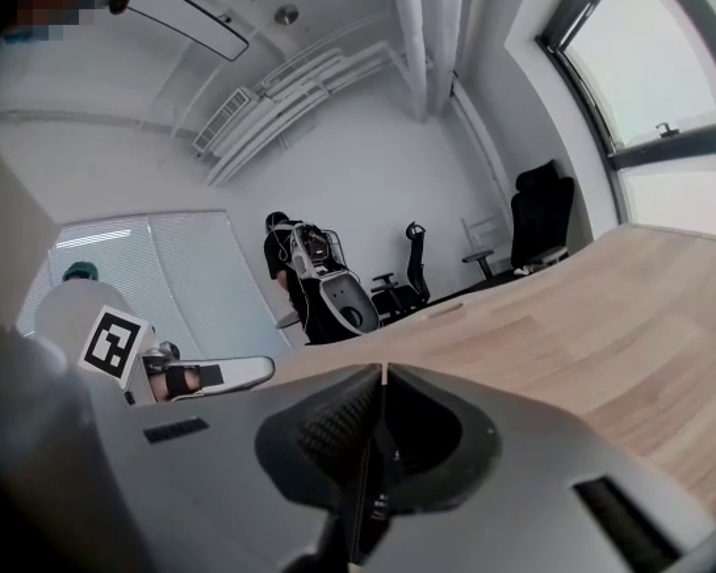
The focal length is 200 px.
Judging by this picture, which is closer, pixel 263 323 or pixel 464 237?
pixel 464 237

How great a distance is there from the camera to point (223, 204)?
2.364 m

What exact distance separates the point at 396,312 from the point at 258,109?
2.493 metres

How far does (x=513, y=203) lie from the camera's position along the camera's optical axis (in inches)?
43.83

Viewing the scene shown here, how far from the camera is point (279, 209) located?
238.5 centimetres

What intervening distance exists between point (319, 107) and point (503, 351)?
290.4cm

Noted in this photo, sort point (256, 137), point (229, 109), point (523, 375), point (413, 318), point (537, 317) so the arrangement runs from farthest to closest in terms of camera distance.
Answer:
point (256, 137) → point (229, 109) → point (413, 318) → point (537, 317) → point (523, 375)

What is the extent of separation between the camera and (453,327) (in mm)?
438

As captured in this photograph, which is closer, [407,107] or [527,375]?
[527,375]

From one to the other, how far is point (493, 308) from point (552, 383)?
0.256 metres

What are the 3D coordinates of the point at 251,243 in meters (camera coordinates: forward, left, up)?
(2.625, 1.501, 0.571)

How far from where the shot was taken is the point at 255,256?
2.626 m

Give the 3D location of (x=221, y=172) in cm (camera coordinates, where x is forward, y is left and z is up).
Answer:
(207.9, 178.2, 138.6)

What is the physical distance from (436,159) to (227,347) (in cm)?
301.4

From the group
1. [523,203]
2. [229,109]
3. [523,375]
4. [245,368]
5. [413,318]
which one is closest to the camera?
[245,368]

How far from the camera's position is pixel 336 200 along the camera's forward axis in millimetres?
2157

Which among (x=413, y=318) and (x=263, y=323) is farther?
(x=263, y=323)

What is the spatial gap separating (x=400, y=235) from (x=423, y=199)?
1.542 feet

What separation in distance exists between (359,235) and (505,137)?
1732 millimetres

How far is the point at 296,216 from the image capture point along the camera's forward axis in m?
2.339

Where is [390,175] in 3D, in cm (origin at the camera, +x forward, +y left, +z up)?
(191.5, -33.3, 118.8)

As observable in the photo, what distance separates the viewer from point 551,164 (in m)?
0.754

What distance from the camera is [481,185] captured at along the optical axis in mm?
1640
